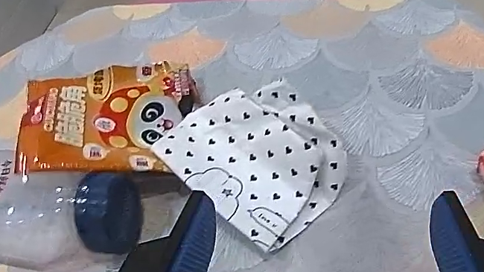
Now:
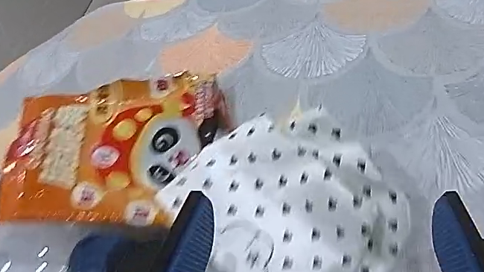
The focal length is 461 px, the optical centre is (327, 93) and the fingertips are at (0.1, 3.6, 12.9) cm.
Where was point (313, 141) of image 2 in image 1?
[274, 105]
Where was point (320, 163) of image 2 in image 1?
[280, 120]
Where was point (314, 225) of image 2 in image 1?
[274, 169]
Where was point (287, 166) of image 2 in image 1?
[254, 125]
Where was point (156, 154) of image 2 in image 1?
[147, 122]
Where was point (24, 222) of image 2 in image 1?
[41, 172]
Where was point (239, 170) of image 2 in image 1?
[216, 129]
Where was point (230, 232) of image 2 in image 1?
[208, 174]
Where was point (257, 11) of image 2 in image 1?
[230, 19]
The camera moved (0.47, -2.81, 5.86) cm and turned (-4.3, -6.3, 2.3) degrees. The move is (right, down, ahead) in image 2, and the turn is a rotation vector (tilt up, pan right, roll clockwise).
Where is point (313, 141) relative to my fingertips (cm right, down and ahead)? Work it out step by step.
Same point in image 1: (274, 105)
Lens distortion: small
Corrected for the turn = (274, 105) rotated by (4.3, 6.3, -2.3) degrees = (325, 71)
Parallax in y = 71 - 141 = -70 px
Pixels from centre = 71 - 93 = -22 px
Depth = (focal length * move down - pixels from centre * move ahead) / parallax = (461 * (-2.81) - (-22) * 5.86) / (-70) = (-1295.41 - (-128.92)) / (-70) = -1166.49 / (-70) = 16.7 cm
Right of the camera = (x - centre x) * depth / focal length = (313 - 327) * 16.7 / 461 = -0.5 cm
Down from the camera = (y - centre y) * depth / focal length = (141 - 93) * 16.7 / 461 = 1.7 cm
Offset = (right, down, depth) - fingertips = (-0.5, 1.7, 16.7) - (0.1, 3.6, 12.9) = (-0.6, -1.9, 3.8) cm
Between the fingers? no
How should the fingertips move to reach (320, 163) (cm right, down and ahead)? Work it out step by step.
Same point in image 1: (280, 120)
Lens distortion: small
Corrected for the turn = (280, 120) rotated by (4.3, 6.3, -2.3) degrees = (331, 86)
Parallax in y = 86 - 163 = -77 px
Pixels from centre = 86 - 93 = -7 px
Depth = (focal length * move down - pixels from centre * move ahead) / parallax = (461 * (-2.81) - (-7) * 5.86) / (-77) = (-1295.41 - (-41.02)) / (-77) = -1254.39 / (-77) = 16.3 cm
Right of the camera = (x - centre x) * depth / focal length = (320 - 327) * 16.3 / 461 = -0.2 cm
Down from the camera = (y - centre y) * depth / focal length = (163 - 93) * 16.3 / 461 = 2.5 cm
Offset = (right, down, depth) - fingertips = (-0.2, 2.5, 16.3) - (0.1, 3.6, 12.9) = (-0.3, -1.1, 3.4) cm
Between the fingers? no
